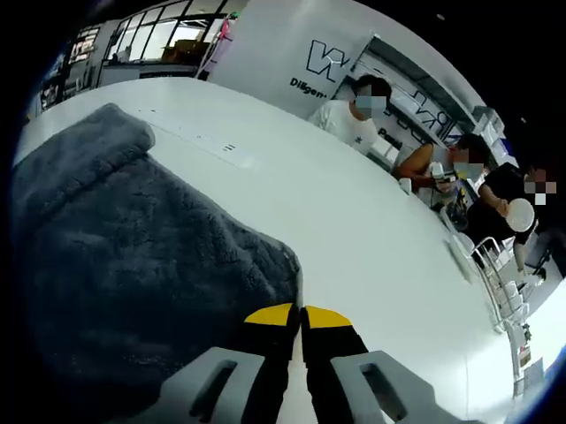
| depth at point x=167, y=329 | 2.8 in |
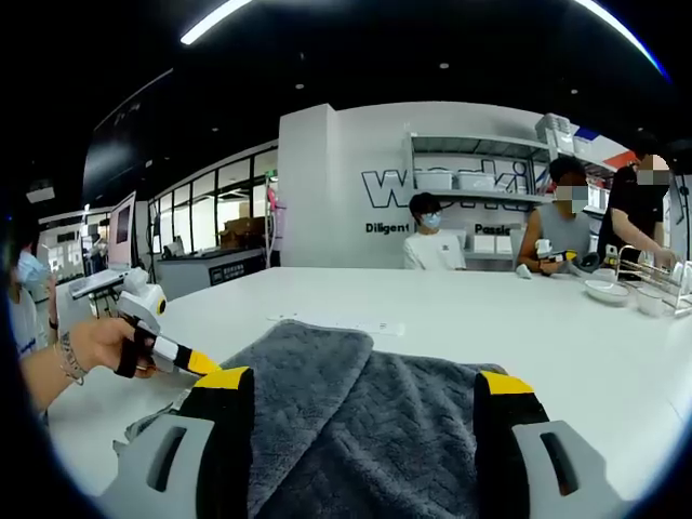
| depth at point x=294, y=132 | 96.7 in |
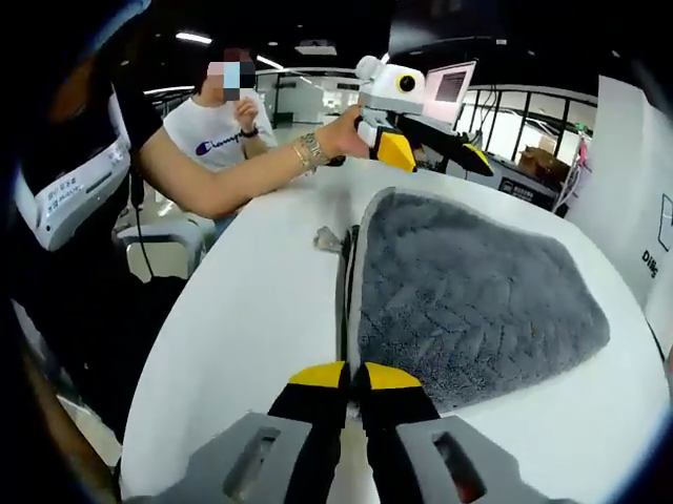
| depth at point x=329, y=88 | 181.6 in |
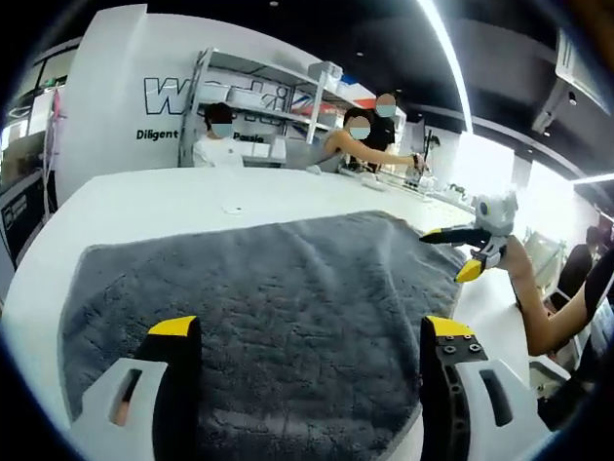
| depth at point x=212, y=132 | 51.9 in |
